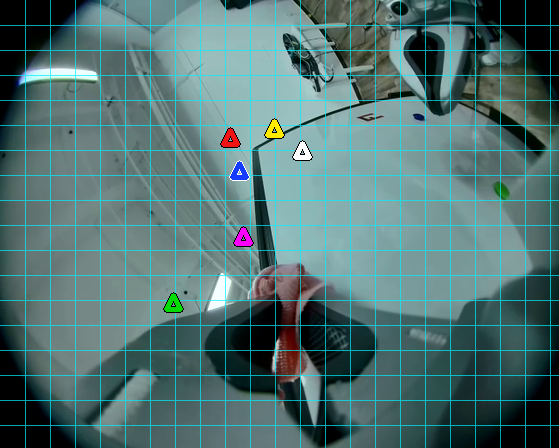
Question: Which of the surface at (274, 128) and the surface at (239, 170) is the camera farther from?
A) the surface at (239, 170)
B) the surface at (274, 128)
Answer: A)

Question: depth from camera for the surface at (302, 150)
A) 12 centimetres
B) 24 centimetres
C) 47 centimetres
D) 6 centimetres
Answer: B)

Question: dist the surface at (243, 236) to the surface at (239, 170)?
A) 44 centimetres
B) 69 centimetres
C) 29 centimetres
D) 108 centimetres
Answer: D)

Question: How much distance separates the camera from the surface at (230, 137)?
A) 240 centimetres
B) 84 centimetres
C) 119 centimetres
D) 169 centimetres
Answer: D)

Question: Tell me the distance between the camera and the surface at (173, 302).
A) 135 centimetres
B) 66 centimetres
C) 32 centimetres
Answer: A)

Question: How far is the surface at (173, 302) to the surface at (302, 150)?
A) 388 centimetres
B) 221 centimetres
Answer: B)

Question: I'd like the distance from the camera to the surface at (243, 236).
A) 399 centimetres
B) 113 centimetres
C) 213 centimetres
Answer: C)

